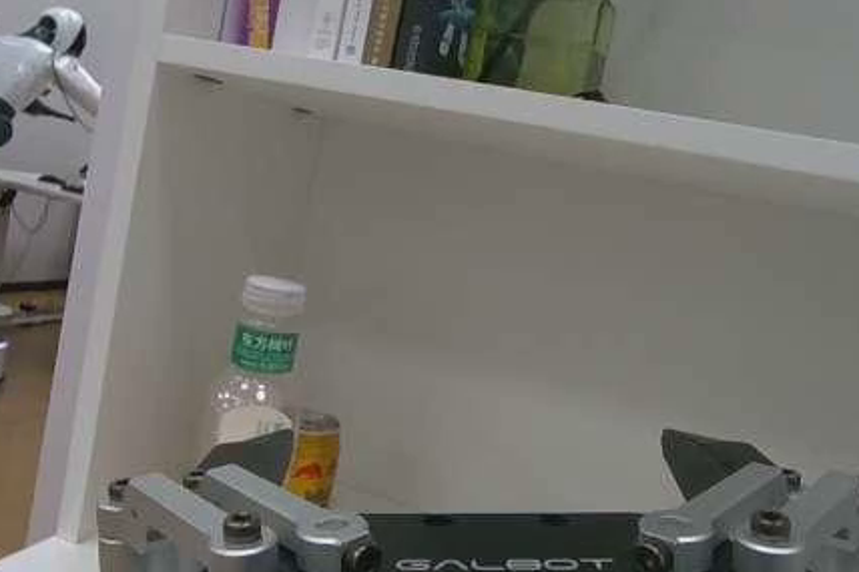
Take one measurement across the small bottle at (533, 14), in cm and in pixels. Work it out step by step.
Real size ≈ 9.3 cm
Edges: (477, 5), (610, 28)
Apparent size = √((610 - 477)² + (28 - 5)²) = 135 px
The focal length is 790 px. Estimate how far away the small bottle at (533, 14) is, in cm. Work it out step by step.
Distance = focal length × real size / apparent size = 790 × 9.3 / 135 = 54.4 cm
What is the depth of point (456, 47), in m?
0.534
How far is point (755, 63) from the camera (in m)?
0.609
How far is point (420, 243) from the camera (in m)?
0.697
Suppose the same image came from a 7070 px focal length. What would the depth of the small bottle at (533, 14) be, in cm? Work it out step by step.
Distance = focal length × real size / apparent size = 7070 × 9.3 / 135 = 487.0 cm
